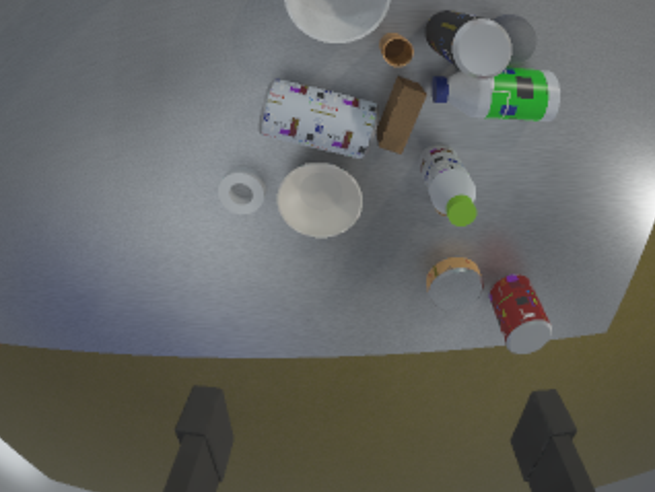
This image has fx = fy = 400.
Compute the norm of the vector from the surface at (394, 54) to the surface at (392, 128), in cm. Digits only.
9

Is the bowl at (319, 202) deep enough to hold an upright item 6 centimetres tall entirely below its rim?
No.

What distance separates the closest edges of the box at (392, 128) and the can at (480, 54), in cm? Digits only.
4

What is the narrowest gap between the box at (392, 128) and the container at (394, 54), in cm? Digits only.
2

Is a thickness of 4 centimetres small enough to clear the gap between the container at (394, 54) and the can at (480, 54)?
No.

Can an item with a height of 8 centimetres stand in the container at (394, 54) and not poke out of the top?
No.

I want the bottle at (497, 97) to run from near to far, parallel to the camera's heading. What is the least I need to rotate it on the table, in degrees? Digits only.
83

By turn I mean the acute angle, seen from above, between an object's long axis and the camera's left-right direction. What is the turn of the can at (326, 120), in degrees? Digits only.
14

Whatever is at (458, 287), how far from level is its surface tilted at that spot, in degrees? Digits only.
0

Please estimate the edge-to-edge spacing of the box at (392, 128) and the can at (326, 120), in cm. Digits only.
1

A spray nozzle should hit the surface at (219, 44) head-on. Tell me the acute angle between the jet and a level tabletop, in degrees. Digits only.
90

